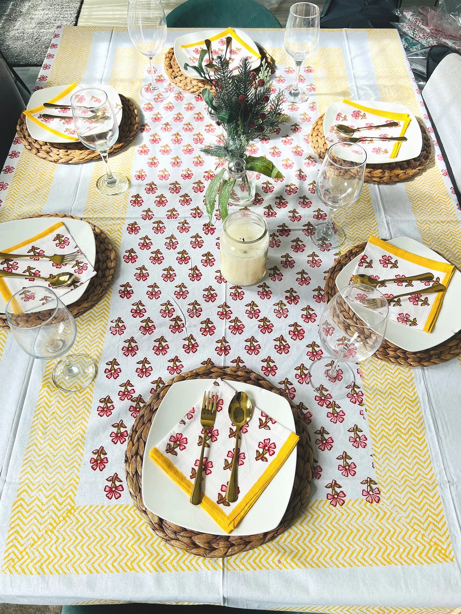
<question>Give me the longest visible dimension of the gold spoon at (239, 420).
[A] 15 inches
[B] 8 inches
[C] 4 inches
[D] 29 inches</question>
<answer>[B] 8 inches</answer>
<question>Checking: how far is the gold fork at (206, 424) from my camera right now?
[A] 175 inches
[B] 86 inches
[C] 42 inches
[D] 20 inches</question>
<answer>[C] 42 inches</answer>
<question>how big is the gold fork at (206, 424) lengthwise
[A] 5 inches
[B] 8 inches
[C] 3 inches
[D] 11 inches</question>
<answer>[B] 8 inches</answer>
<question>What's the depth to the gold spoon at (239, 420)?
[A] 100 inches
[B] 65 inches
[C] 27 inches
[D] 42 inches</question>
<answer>[D] 42 inches</answer>
